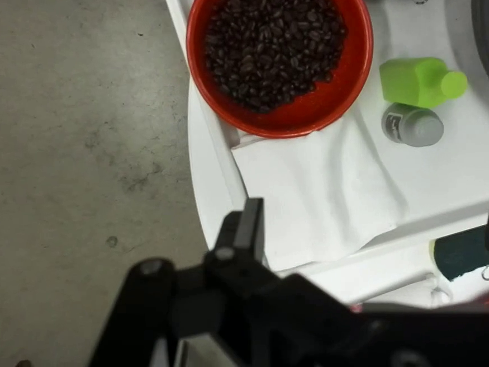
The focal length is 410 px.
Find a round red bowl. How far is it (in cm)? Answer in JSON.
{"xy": [336, 98], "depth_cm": 39.1}
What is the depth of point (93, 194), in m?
1.208
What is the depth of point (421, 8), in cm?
41.1
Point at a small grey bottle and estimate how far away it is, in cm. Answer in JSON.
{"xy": [413, 126], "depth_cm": 37.0}
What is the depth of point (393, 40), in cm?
41.7
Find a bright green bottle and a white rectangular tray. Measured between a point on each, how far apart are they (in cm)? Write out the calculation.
Bright green bottle: at (422, 81), depth ≈ 33.6 cm
White rectangular tray: at (458, 165), depth ≈ 44.9 cm
Gap across the image ≈ 10.1 cm
Depth gap = 44.9 − 33.6 = 11.3 cm
Distance = √(gap across the image² + depth gap²) = √(10.1² + 11.3²) = 15.2 cm
